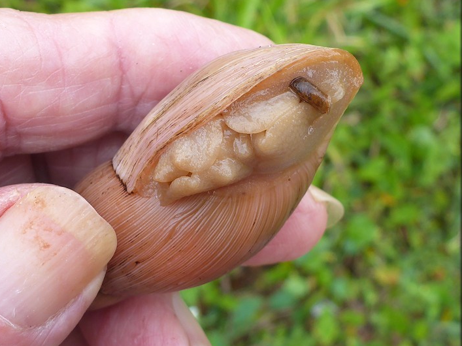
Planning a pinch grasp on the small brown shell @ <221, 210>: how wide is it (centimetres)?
Something like 2.4 cm.
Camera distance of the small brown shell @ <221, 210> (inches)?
3.9 in.
